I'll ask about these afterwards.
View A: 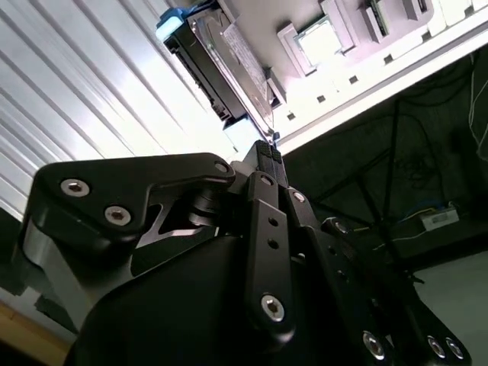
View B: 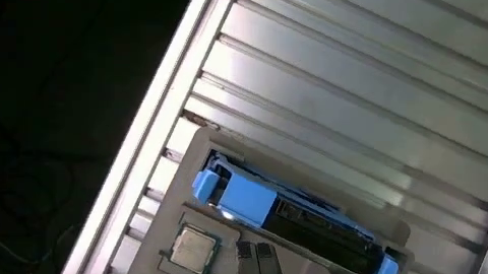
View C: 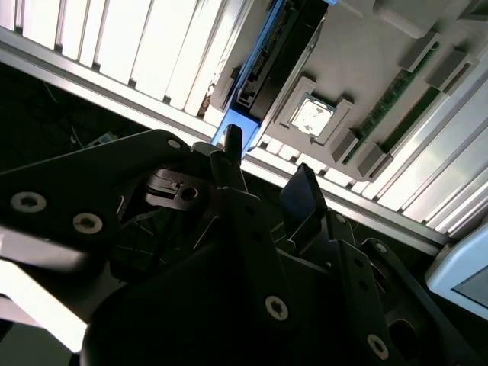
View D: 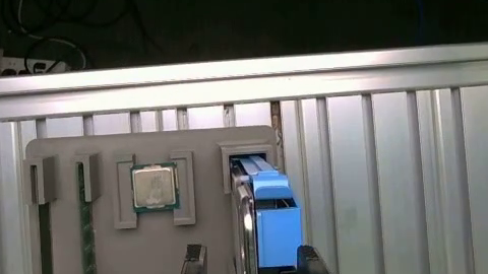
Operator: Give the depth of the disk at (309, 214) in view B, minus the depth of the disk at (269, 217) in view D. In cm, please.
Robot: 3.7
